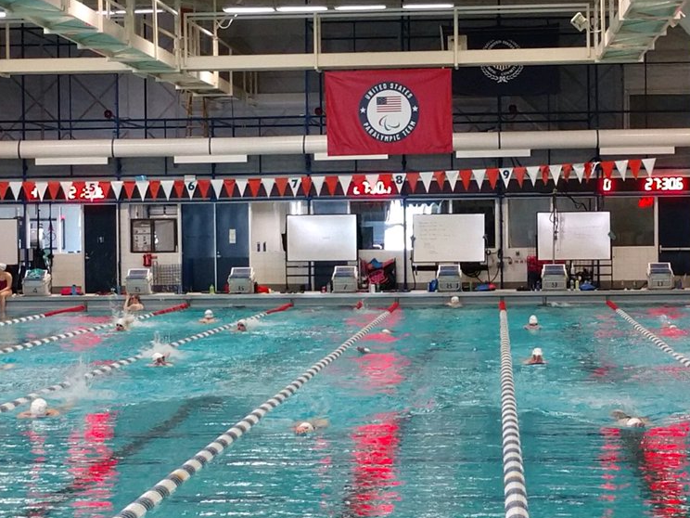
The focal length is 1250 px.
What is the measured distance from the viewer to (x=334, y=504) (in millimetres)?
6728

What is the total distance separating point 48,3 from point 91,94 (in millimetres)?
14677

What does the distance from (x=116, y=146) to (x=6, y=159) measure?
3.36 m

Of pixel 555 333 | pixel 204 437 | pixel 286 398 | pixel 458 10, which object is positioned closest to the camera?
pixel 204 437

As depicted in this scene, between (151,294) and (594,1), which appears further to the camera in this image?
(151,294)

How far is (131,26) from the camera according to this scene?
16.0 metres

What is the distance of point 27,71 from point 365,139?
5323 millimetres

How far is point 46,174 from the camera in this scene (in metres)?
27.2

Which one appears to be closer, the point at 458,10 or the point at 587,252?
the point at 458,10

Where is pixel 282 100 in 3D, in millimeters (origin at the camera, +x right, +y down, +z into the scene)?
(-1361, -3434, 27270)

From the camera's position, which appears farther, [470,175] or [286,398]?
[470,175]

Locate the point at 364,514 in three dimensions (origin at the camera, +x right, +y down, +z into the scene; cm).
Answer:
(10, 133, 648)

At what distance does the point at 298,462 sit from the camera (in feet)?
26.0

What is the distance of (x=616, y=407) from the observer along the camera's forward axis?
10.2 metres

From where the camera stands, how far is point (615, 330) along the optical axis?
17207 mm

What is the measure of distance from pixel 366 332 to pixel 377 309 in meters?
5.09

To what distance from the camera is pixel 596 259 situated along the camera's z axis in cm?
2564

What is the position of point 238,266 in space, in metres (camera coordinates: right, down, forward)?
(-2.28, 0.17, 26.87)

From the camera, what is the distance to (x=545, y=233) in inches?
1002

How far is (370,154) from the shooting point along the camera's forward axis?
65.8 ft

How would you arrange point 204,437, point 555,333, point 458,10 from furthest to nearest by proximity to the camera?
point 458,10 > point 555,333 > point 204,437

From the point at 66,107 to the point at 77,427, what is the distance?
19.1 meters

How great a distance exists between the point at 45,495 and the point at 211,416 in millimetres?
2999
